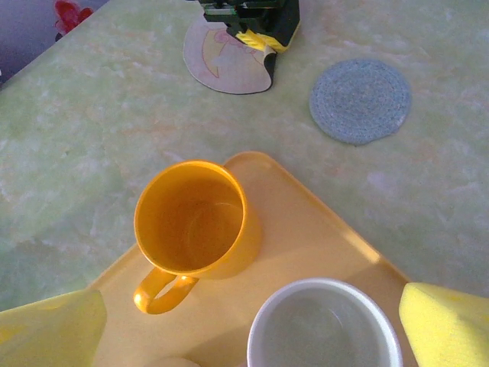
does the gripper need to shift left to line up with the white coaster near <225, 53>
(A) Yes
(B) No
A
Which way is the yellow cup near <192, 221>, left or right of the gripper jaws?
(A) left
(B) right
A
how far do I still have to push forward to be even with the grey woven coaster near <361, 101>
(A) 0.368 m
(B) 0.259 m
B
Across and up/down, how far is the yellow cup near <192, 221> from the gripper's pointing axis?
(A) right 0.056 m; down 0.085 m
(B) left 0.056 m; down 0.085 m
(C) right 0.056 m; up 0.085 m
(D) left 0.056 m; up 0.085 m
B
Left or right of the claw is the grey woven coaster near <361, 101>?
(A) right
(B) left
A
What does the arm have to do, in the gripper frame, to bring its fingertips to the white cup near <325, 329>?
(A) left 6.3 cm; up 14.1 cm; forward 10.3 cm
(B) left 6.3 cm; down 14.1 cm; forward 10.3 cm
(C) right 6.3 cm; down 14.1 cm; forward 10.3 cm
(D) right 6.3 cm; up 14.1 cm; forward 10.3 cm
C
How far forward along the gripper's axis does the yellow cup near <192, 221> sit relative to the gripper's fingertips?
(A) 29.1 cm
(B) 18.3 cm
B
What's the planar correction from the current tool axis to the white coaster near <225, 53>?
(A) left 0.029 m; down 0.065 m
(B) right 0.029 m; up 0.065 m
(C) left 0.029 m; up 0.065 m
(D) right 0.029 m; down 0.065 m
C
